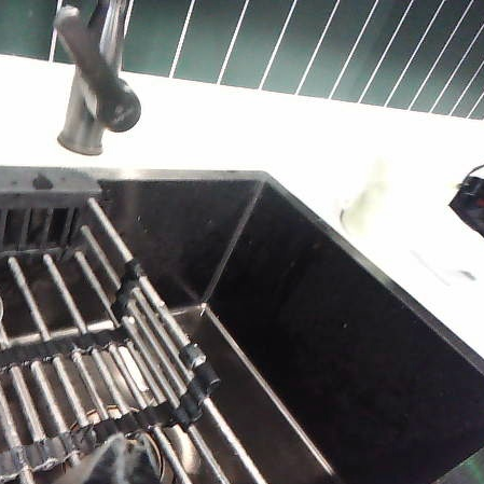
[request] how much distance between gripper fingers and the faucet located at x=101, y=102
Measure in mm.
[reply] roughly 367 mm
